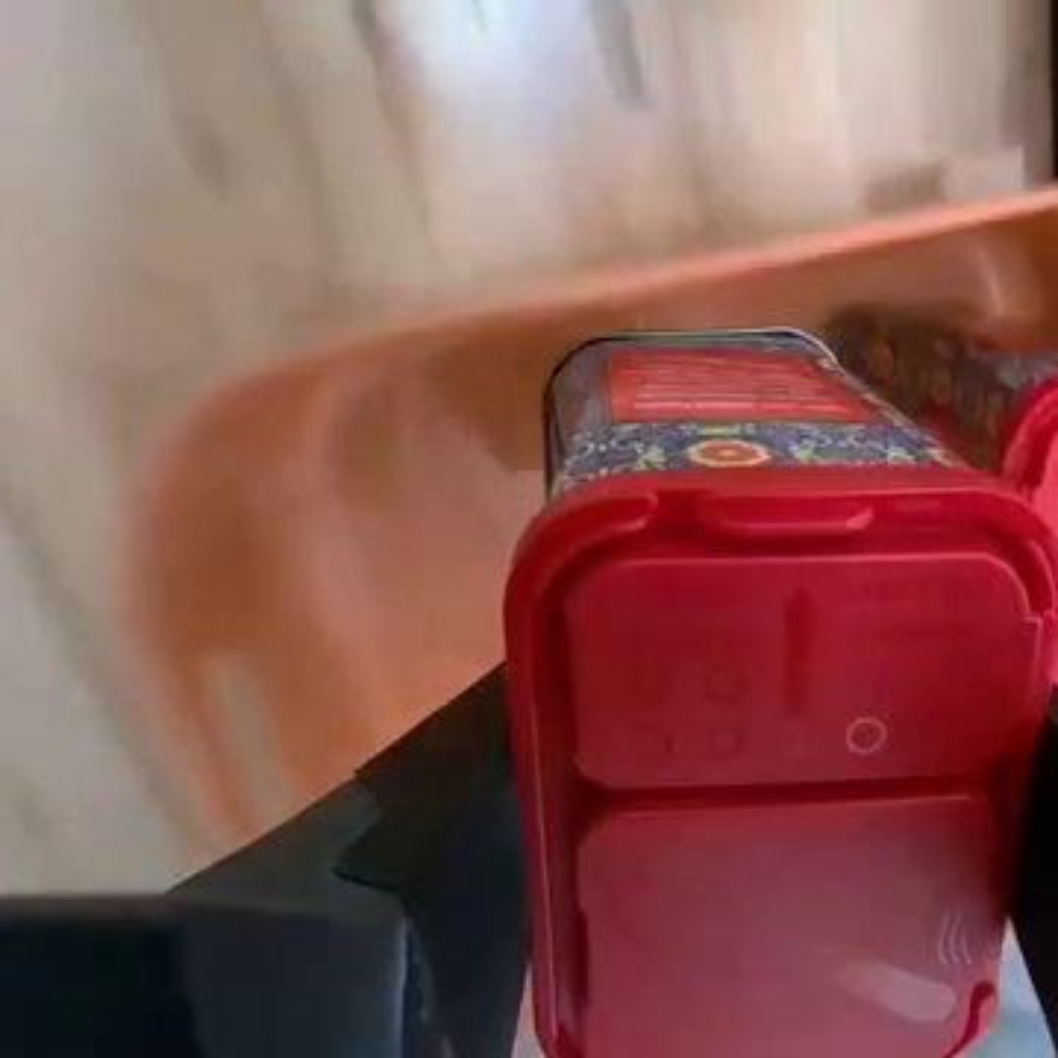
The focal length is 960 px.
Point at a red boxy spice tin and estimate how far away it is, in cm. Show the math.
Position in the image: (786, 583)
Opposite edges: (509, 693), (1047, 693)
Size in pixels = 1047 - 509 = 538 px
Actual size ≈ 4.5 cm
Depth = focal length × actual size / size in pixels = 960 × 4.5 / 538 = 8.0 cm
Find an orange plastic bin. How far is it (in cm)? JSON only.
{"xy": [342, 483], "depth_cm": 21.2}
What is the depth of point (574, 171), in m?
0.200
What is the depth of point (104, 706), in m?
0.219
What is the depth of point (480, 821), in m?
0.076
